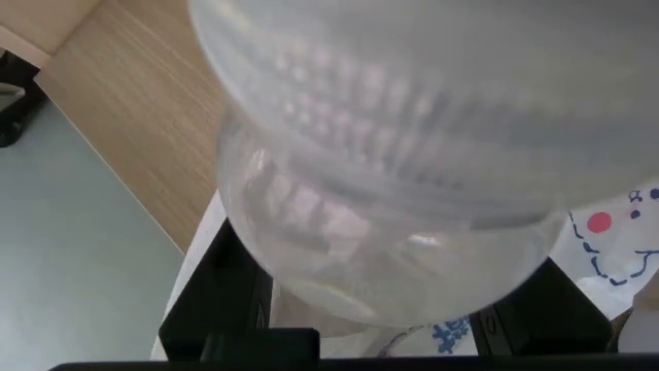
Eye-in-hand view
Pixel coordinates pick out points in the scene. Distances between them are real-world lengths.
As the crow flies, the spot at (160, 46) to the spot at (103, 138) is 4 inches.
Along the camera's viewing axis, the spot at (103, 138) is 13 inches out.
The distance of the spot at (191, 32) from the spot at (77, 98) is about 6 inches.
